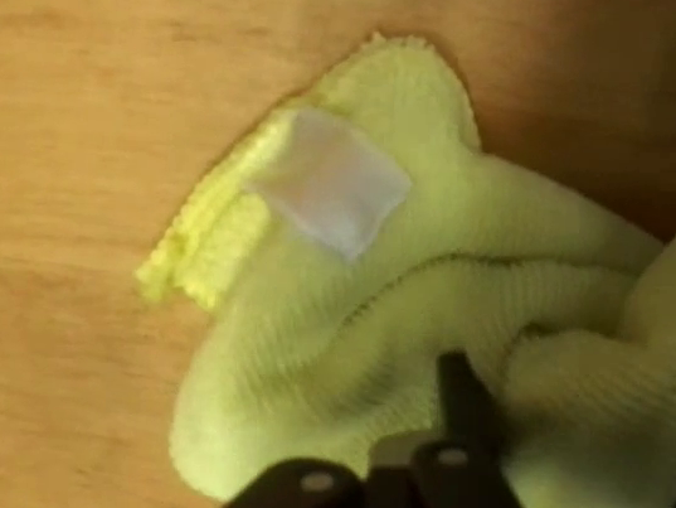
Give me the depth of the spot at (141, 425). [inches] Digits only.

8.3

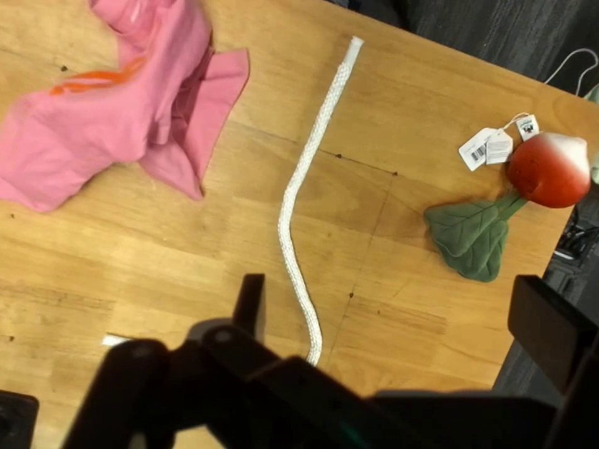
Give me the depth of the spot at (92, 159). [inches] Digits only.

17.3

